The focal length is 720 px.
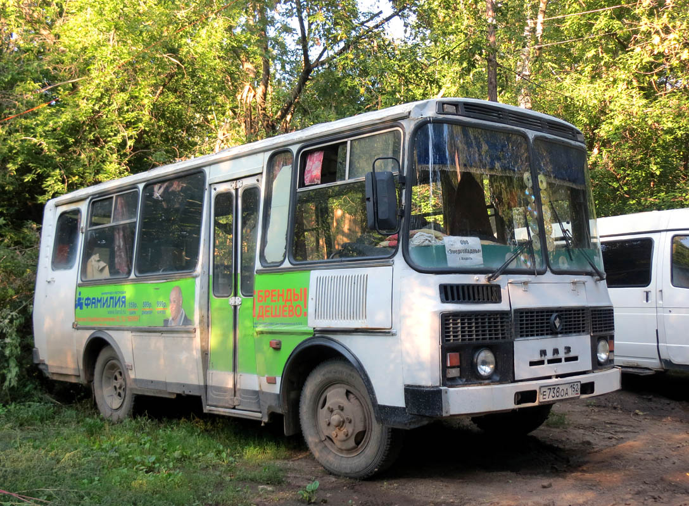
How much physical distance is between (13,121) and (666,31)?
41.3 ft

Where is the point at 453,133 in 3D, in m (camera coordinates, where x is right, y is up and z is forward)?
(0.82, 0.90, 5.43)

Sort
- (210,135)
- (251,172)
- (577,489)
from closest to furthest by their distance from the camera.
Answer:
(577,489) → (251,172) → (210,135)

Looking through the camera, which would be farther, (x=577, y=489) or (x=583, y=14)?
(x=583, y=14)

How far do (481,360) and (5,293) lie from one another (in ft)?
24.8

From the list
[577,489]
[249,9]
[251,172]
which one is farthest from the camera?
[249,9]

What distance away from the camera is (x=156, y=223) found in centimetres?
824

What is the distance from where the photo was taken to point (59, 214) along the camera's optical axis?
1006 cm

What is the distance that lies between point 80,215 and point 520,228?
630 cm

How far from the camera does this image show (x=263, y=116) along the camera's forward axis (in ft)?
51.4

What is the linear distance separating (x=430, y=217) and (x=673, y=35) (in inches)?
407

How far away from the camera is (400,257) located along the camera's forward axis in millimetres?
5281

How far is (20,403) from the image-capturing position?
9.40 meters

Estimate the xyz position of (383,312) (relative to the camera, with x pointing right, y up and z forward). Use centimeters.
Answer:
(29, -45, 539)

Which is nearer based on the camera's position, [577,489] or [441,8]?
[577,489]

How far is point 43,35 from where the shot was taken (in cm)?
1542

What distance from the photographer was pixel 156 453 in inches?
259

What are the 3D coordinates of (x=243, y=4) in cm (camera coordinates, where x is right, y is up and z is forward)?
(-193, 476, 1375)

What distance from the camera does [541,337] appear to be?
5.56m

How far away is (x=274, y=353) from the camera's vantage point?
640 centimetres

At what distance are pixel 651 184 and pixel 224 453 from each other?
479 inches

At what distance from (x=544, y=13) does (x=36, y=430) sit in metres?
17.3

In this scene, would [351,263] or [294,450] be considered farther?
[294,450]
